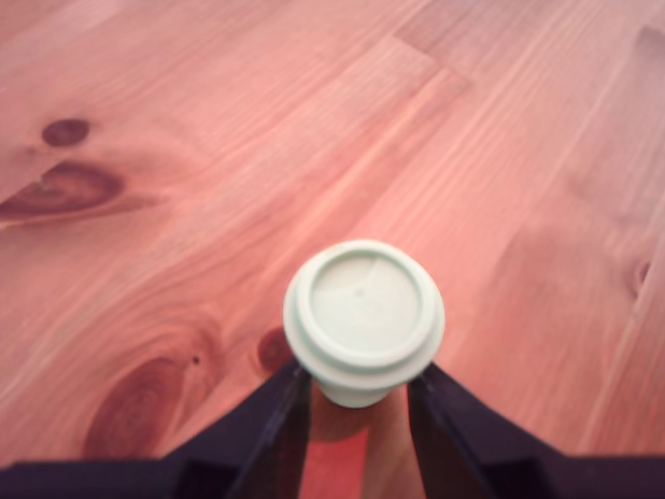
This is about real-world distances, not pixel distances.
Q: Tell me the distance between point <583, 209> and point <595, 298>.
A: 38 millimetres.
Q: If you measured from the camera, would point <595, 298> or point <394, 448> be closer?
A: Point <394, 448>.
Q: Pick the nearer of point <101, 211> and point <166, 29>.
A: Point <101, 211>.
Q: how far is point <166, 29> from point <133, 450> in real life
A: 167 millimetres.
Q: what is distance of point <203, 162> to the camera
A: 174 millimetres.
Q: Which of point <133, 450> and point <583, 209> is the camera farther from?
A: Point <583, 209>.
